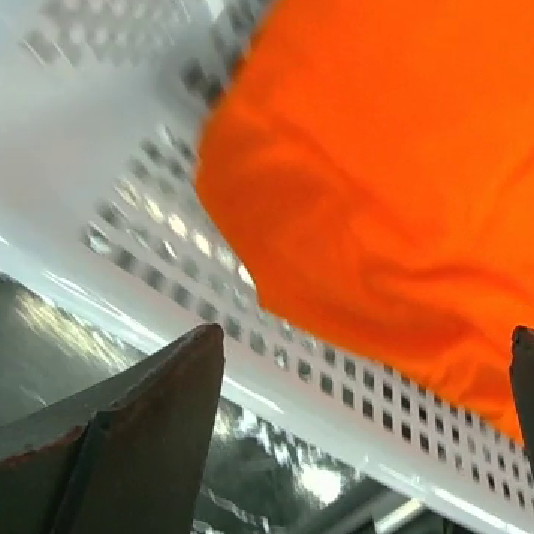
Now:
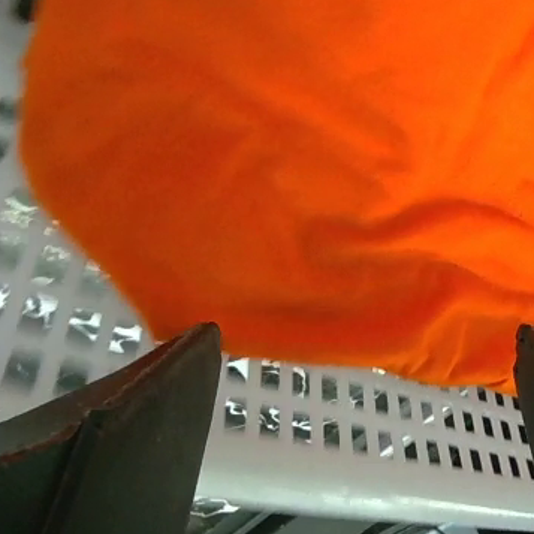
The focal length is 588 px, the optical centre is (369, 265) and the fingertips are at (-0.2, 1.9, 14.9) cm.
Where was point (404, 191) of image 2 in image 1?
[437, 251]
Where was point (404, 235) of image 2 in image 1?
[435, 283]
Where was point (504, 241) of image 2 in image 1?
[511, 305]
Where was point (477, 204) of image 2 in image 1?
[492, 273]
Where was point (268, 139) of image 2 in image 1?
[348, 197]
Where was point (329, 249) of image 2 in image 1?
[381, 279]
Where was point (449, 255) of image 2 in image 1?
[467, 306]
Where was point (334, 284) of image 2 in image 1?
[381, 305]
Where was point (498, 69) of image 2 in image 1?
[509, 174]
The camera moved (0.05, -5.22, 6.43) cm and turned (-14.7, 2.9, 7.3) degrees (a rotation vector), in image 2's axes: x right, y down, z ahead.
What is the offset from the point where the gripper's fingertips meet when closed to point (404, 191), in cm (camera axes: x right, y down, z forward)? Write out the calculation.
Same point in image 1: (437, 251)
Lens distortion: small
Without the rotation = (437, 251) rotated by (14.7, -2.9, -7.3) degrees = (397, 89)
Shift in y = 89 - 191 = -102 px
Pixels from centre = 89 - 265 = -176 px
Depth = (focal length * move down - pixels from centre * move ahead) / shift = (588 * (-5.22) - (-176) * 6.43) / (-102) = (-3069.36 - (-1131.68)) / (-102) = -1937.68 / (-102) = 19.0 cm
Right of the camera = (x - centre x) * depth / focal length = (404 - 369) * 19.0 / 588 = 1.1 cm
Down from the camera = (y - centre y) * depth / focal length = (191 - 265) * 19.0 / 588 = -2.4 cm
Offset = (right, down, depth) - fingertips = (1.1, -2.4, 19.0) - (-0.2, 1.9, 14.9) = (1.3, -4.3, 4.1) cm
Between the fingers? no
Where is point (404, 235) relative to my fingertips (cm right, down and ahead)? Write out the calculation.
Same point in image 1: (435, 283)
Lens distortion: small
Without the rotation = (435, 283) rotated by (14.7, -2.9, -7.3) degrees = (398, 124)
Shift in y = 124 - 235 = -111 px
Pixels from centre = 124 - 265 = -141 px
Depth = (focal length * move down - pixels from centre * move ahead) / shift = (588 * (-5.22) - (-141) * 6.43) / (-111) = (-3069.36 - (-906.63)) / (-111) = -2162.73 / (-111) = 19.5 cm
Right of the camera = (x - centre x) * depth / focal length = (404 - 369) * 19.5 / 588 = 1.2 cm
Down from the camera = (y - centre y) * depth / focal length = (235 - 265) * 19.5 / 588 = -1.0 cm
Offset = (right, down, depth) - fingertips = (1.2, -1.0, 19.5) - (-0.2, 1.9, 14.9) = (1.4, -2.9, 4.6) cm
Between the fingers? no
